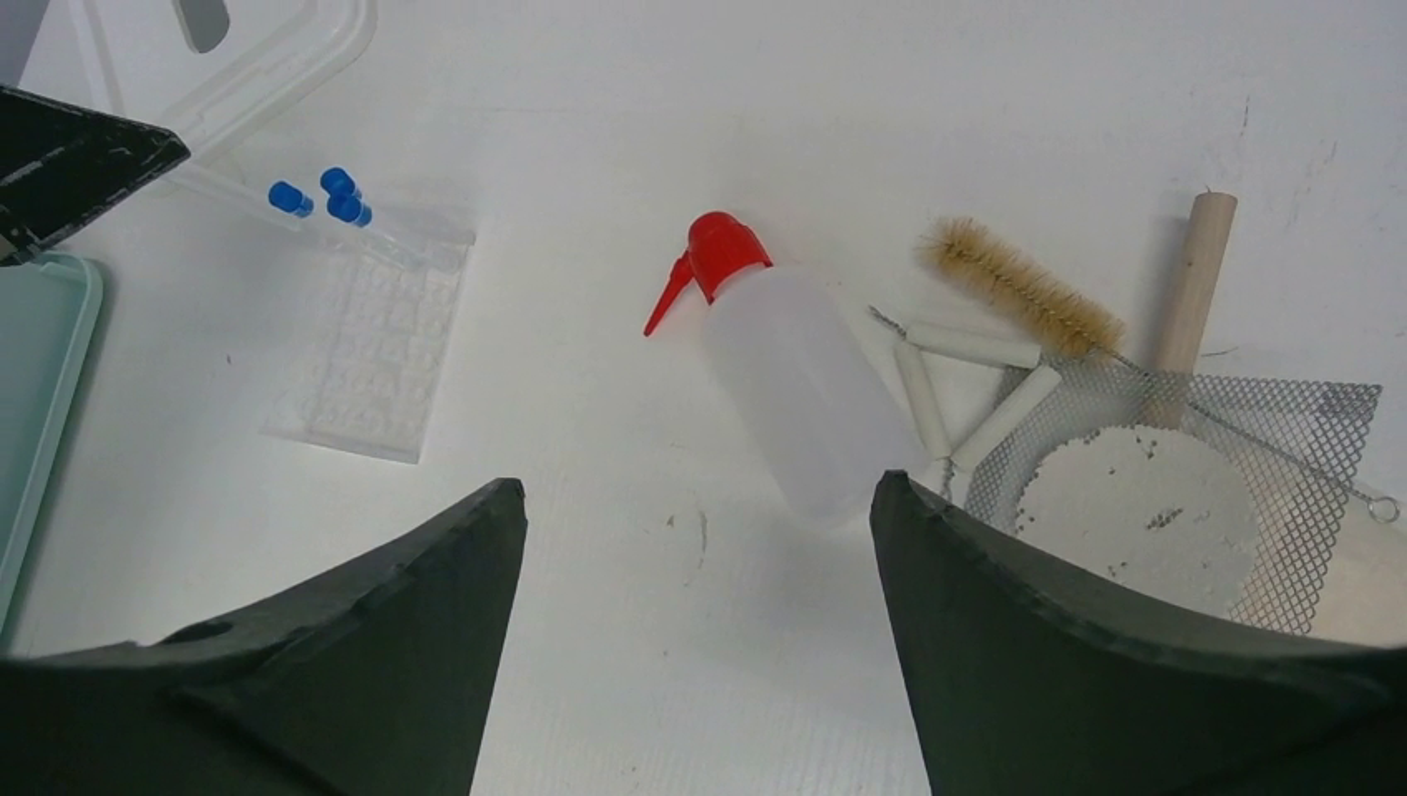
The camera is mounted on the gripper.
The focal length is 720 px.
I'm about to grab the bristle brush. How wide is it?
Maybe 1.0 inches.

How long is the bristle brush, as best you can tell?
Roughly 3.7 inches.

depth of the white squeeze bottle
The depth is 11.4 inches.

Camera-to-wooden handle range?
About 10.8 inches.

